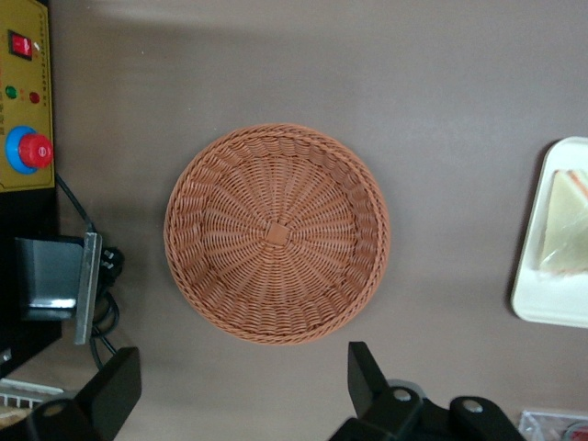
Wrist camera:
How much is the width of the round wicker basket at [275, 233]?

11.5 inches

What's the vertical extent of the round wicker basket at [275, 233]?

2.3 inches

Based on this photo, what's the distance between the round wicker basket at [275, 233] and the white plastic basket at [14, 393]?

18.5 inches

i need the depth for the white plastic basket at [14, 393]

21.3 inches

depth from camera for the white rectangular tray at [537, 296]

20.5 inches

